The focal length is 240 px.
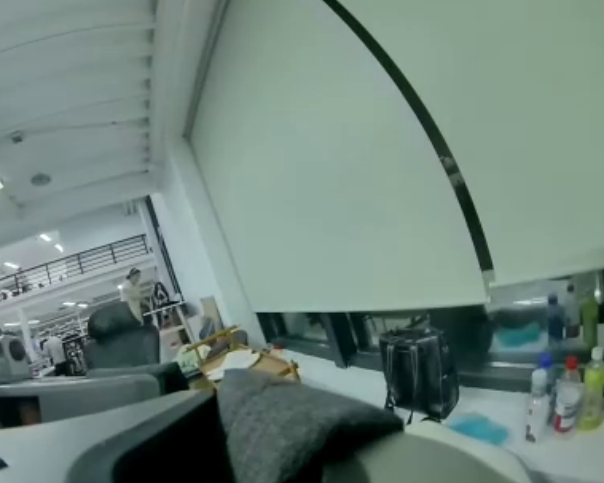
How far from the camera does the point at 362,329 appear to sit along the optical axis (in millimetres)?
1358

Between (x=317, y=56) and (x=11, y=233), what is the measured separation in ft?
12.125

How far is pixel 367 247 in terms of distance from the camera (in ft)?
3.099

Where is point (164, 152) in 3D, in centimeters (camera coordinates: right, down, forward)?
(-131.9, -95.6, 212.8)

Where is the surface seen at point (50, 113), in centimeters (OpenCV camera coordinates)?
(-187.3, -114.9, 115.7)

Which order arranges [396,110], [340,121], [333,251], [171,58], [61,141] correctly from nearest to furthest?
1. [396,110]
2. [340,121]
3. [333,251]
4. [171,58]
5. [61,141]

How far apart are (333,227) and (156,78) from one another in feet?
5.869

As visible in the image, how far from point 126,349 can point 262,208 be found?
3.748 ft

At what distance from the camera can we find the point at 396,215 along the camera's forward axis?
825 mm

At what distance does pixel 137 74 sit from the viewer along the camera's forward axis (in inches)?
57.08

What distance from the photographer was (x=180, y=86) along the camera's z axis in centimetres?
153.3

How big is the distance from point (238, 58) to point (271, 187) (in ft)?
2.504

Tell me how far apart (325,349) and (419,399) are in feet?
2.678

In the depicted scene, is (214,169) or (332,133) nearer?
(332,133)

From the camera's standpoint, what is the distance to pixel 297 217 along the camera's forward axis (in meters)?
1.214

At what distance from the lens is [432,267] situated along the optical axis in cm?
76.1

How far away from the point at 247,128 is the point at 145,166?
2.103 meters

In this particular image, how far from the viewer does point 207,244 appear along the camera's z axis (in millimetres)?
1917

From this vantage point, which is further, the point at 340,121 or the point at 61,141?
the point at 61,141

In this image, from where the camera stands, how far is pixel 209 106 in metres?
1.585

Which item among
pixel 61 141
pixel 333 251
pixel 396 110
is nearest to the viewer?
pixel 396 110

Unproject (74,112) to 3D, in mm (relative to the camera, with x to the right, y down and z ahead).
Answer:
(-1757, -1184, 1321)

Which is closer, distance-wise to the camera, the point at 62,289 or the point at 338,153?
the point at 338,153
